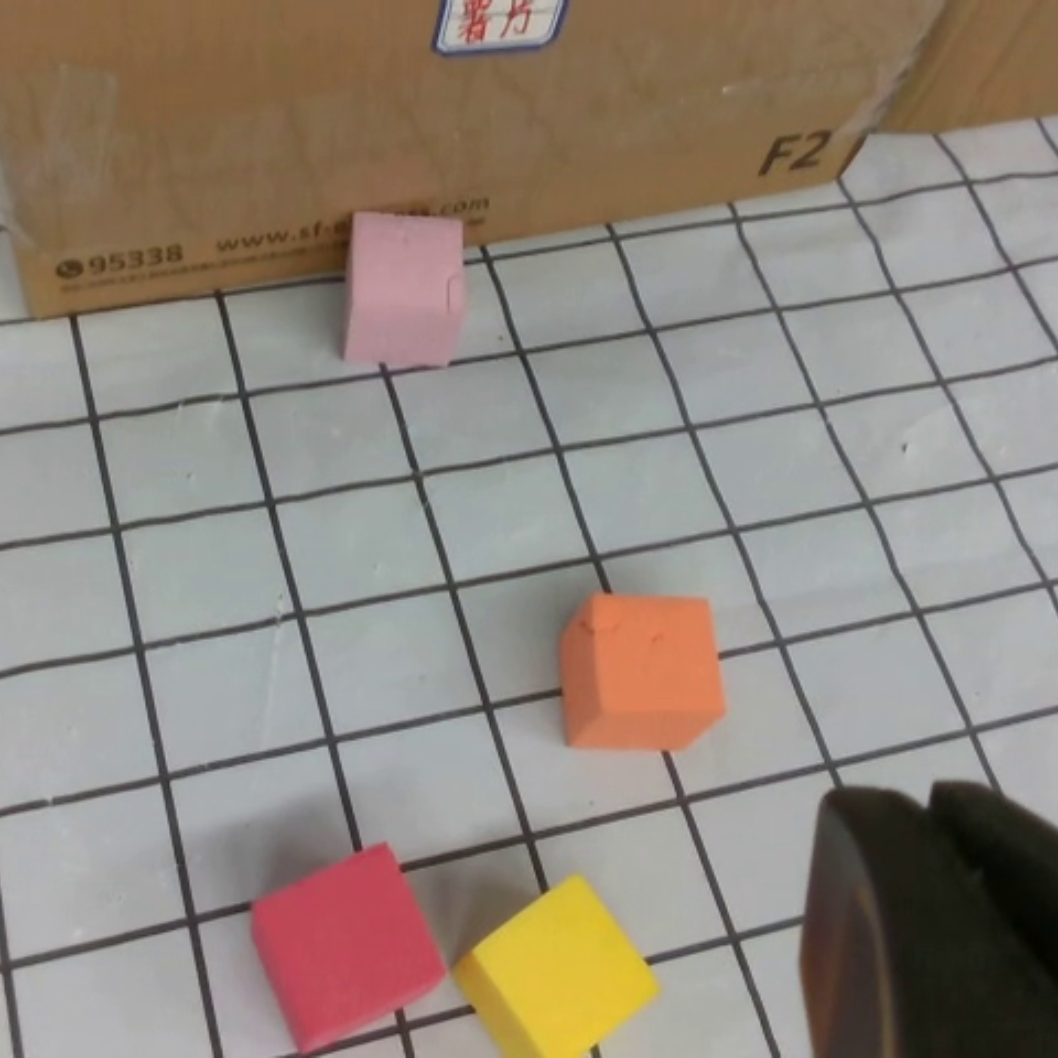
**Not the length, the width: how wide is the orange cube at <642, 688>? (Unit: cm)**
Close to 4.6 cm.

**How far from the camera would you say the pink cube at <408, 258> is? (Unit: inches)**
Approximately 16.7 in.

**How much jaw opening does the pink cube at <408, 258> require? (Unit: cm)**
About 3.7 cm.

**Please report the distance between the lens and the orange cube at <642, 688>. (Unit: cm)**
It's 36.7 cm away.

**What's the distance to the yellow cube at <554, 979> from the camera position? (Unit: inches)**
About 13.3 in.

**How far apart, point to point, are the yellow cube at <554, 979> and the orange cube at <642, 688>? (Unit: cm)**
Just about 8.1 cm.

